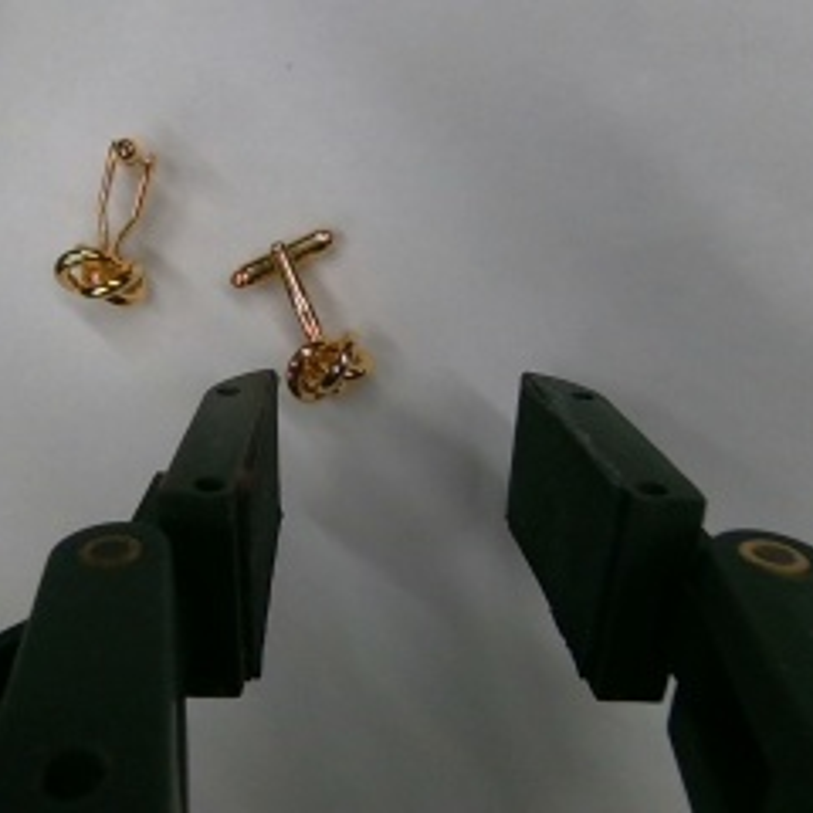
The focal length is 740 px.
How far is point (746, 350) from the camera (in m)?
0.114
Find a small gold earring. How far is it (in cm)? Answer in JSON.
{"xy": [99, 276], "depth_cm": 11.2}
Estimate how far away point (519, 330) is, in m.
0.116
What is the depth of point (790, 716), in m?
0.052
